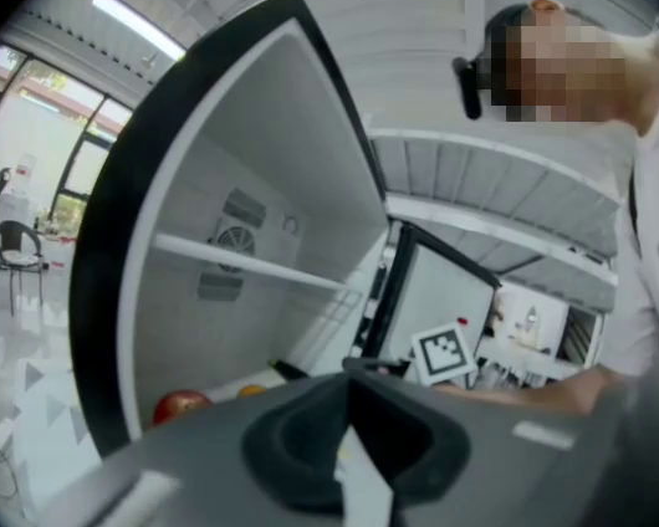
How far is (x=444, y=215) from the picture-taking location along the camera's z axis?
621 millimetres

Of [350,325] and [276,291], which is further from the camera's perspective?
[276,291]

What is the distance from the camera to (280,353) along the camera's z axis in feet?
1.412

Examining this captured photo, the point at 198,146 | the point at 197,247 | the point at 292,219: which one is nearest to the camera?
the point at 197,247

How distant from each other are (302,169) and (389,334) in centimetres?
35.6

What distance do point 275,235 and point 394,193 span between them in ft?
4.076

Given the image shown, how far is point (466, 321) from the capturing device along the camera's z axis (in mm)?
375

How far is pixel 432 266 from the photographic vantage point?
0.403 m

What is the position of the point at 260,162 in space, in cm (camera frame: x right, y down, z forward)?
(-10.8, -15.7, 26.9)

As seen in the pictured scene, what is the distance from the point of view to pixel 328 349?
0.386 meters

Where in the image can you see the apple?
[179, 405]

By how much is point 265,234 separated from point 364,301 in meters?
0.247

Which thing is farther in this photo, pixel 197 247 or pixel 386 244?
pixel 386 244

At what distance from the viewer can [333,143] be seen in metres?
0.193

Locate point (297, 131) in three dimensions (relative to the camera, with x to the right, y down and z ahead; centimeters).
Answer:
(-3.7, -14.6, 18.6)

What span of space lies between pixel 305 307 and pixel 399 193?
1.271m

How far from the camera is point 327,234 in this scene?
0.444m

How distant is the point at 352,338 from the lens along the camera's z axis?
0.373 meters
